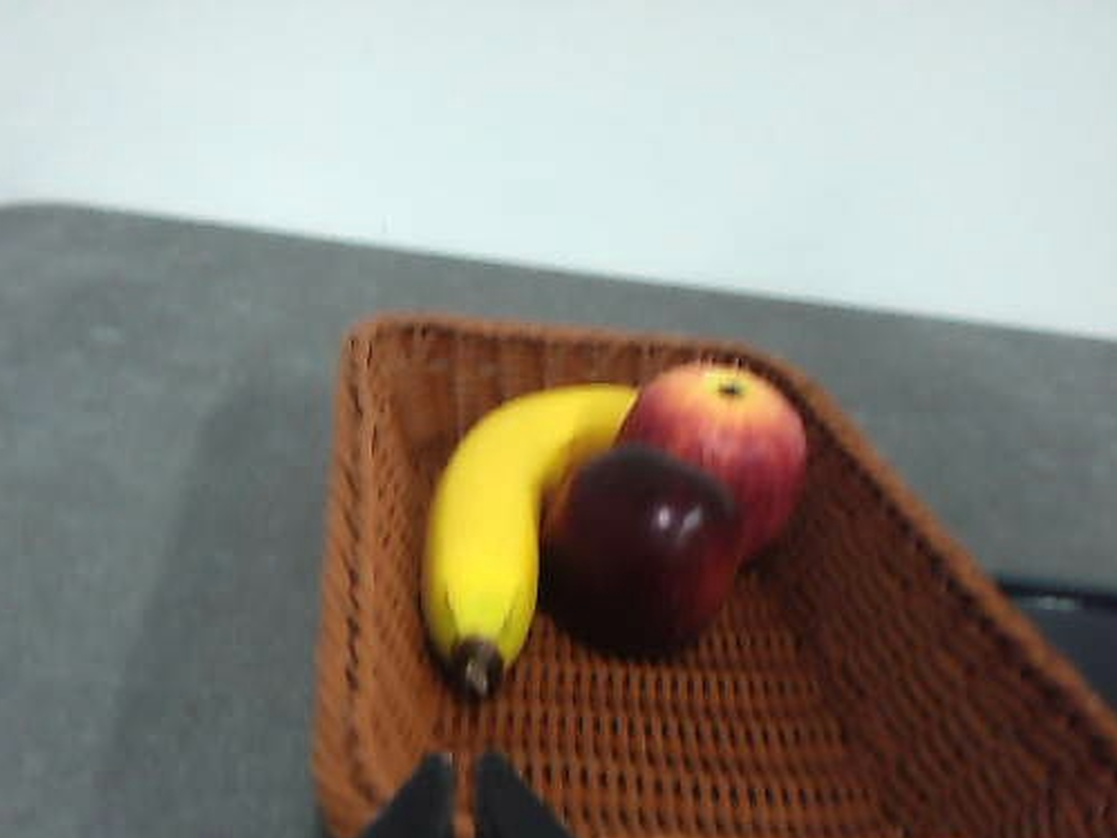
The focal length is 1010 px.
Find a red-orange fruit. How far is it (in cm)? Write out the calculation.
Location: (717, 438)
Opposite edges: (658, 376), (793, 507)
Size in the image = √((793 - 658)² + (507 - 376)²) = 188 px
Actual size ≈ 6.7 cm
Depth = focal length × actual size / size in the image = 1010 × 6.7 / 188 = 36.0 cm
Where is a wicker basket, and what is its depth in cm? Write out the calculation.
Location: (404, 740)
Opposite edges: (323, 615), (1077, 676)
Size in the image = √((1077 - 323)² + (676 - 615)²) = 756 px
Actual size ≈ 19.5 cm
Depth = focal length × actual size / size in the image = 1010 × 19.5 / 756 = 26.1 cm
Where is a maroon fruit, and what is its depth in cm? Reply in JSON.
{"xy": [639, 547], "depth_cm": 30.6}
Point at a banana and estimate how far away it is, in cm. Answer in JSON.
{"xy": [486, 527], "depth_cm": 31.4}
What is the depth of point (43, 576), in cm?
34.5
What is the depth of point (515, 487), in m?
0.336
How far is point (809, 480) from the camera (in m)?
0.381
